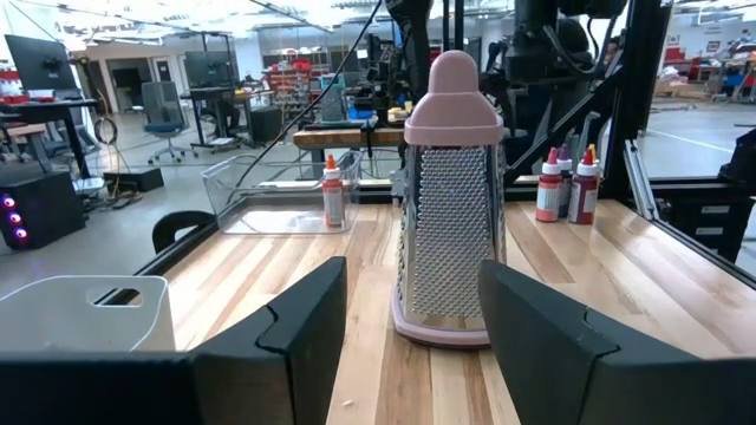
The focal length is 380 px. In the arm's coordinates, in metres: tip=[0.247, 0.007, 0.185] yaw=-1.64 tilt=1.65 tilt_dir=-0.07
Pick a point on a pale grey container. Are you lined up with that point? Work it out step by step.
Pale grey container: at (88, 309)
Where the gripper would land if lowered vertically: below the image
Gap right in the image ≈ -0.300 m
Gap up in the image ≈ 0.227 m
Image right, in the arm's axes = (cos(yaw), sin(yaw)) = (cos(-1.64), sin(-1.64)) = (-0.069, -0.998)
Image up, in the arm's axes = (-sin(yaw), cos(yaw)) = (0.998, -0.069)
Move = gap right × image right + gap up × image up = -0.300 × (-0.069, -0.998) + 0.227 × (0.998, -0.069) = (0.247, 0.284) m
New position = tip + move = (0.247, 0.007) + (0.247, 0.284) = (0.494, 0.291) m
Distance to move = √(0.247² + 0.284²) = 0.376 m
Lined up (within 0.02 m)? 0.376 ≥ 0.02, so no
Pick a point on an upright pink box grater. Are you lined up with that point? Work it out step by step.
Upright pink box grater: at (453, 202)
Where the gripper would land if lowered vertically: below the image
Gap right in the image ≈ 0.047 m
Gap up in the image ≈ 0.212 m
Image right, in the arm's axes = (cos(yaw), sin(yaw)) = (cos(-1.64), sin(-1.64)) = (-0.069, -0.998)
Image up, in the arm's axes = (-sin(yaw), cos(yaw)) = (0.998, -0.069)
Move = gap right × image right + gap up × image up = 0.047 × (-0.069, -0.998) + 0.212 × (0.998, -0.069) = (0.208, -0.062) m
New position = tip + move = (0.247, 0.007) + (0.208, -0.062) = (0.455, -0.055) m
Distance to move = √(0.208² + (-0.062)²) = 0.217 m
Lined up (within 0.02 m)? 0.217 ≥ 0.02, so no
